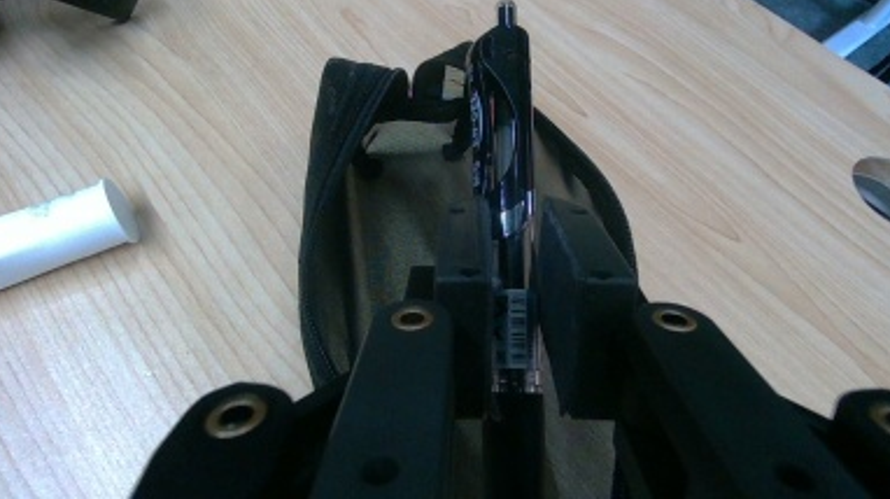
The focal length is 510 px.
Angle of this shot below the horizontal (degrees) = 61
